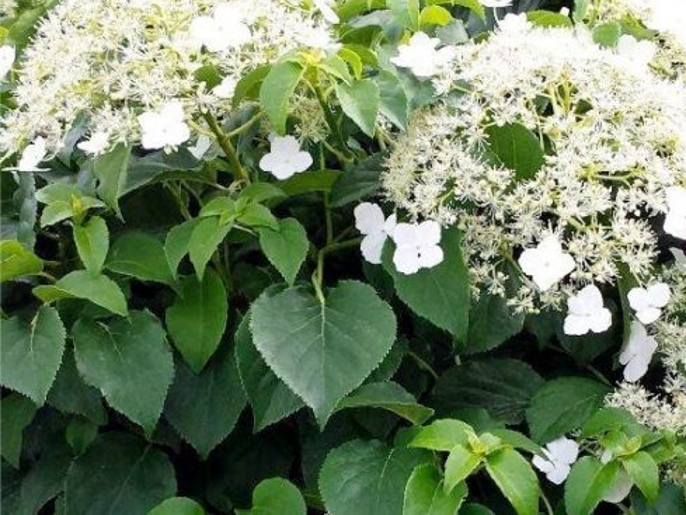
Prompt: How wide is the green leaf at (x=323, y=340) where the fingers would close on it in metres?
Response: It's about 0.066 m across.

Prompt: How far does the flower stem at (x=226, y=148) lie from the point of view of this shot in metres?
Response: About 0.851 m from the camera.

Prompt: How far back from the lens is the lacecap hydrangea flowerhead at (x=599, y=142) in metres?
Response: Estimated at 0.839 m.

